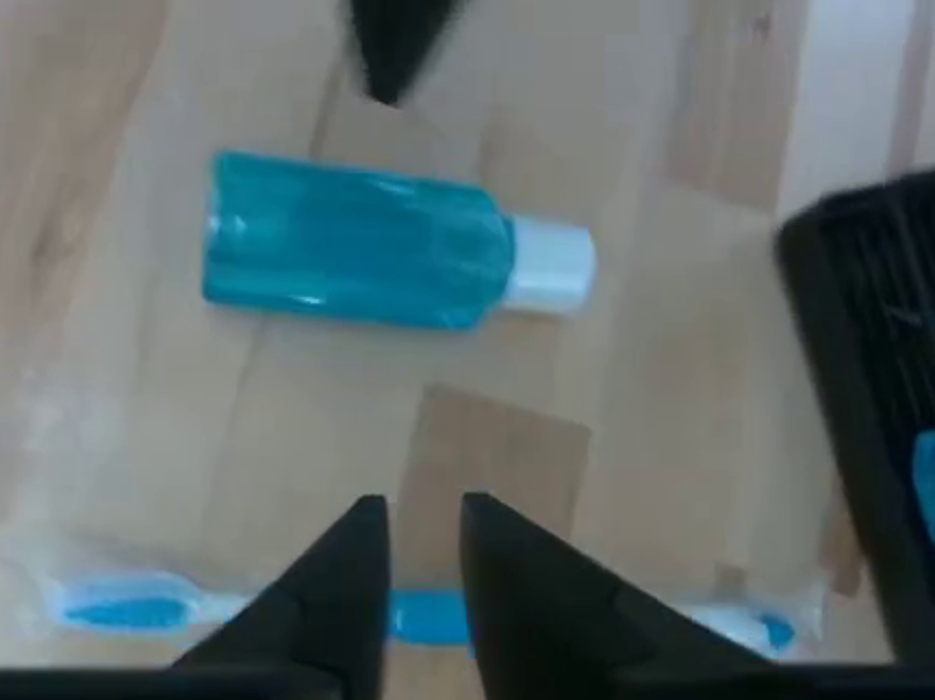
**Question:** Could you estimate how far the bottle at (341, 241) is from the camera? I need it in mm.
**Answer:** 158mm.

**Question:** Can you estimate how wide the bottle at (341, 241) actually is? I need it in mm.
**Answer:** 34mm.

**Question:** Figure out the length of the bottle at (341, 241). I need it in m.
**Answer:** 0.090m.

